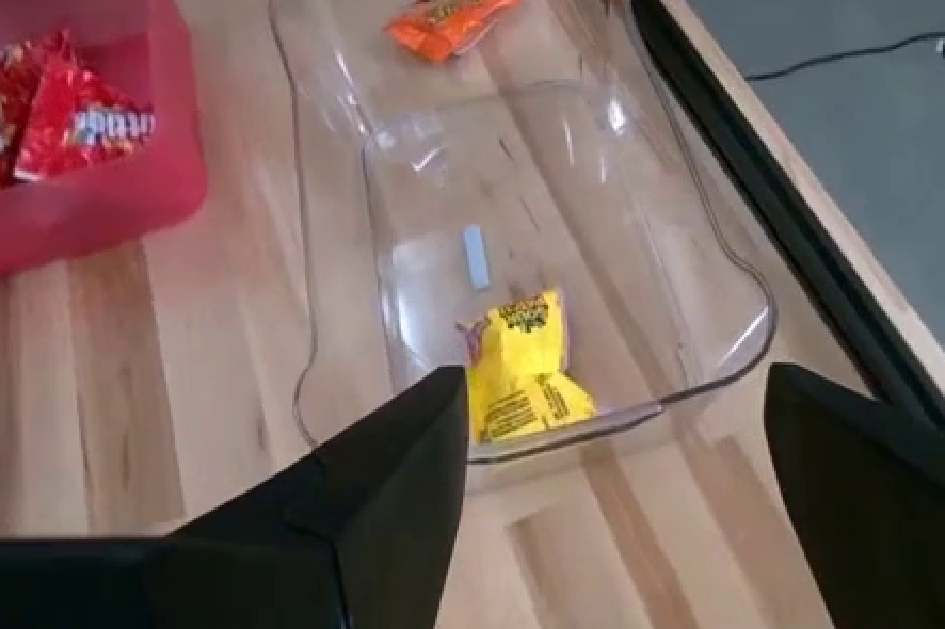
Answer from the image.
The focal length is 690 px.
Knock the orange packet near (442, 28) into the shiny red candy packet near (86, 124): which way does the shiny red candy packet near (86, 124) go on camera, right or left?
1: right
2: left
2
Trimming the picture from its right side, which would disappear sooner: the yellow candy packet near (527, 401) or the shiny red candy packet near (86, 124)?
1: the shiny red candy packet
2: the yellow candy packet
2
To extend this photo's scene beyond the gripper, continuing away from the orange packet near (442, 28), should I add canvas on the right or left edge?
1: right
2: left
1
